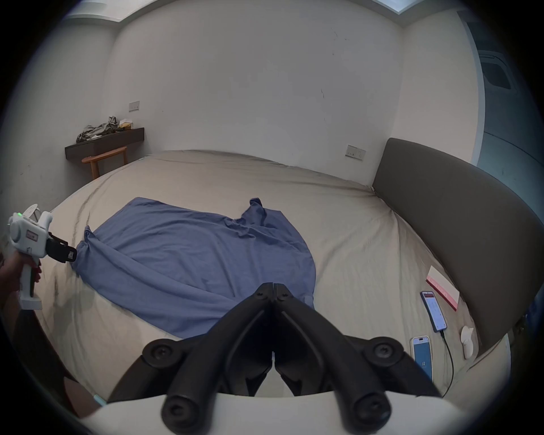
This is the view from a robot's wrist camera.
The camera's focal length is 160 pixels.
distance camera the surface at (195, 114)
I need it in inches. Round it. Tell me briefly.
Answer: The surface at (195, 114) lies at roughly 43 inches from the camera.
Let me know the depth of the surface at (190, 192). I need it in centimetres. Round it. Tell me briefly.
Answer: The z-distance from the camera to the surface at (190, 192) is 63 centimetres.
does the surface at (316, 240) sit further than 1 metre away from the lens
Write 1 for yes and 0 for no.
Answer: 0
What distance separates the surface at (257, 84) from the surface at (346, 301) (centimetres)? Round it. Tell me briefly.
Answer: The surface at (257, 84) and the surface at (346, 301) are 141 centimetres apart.
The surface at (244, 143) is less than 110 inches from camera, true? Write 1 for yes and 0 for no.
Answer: 1
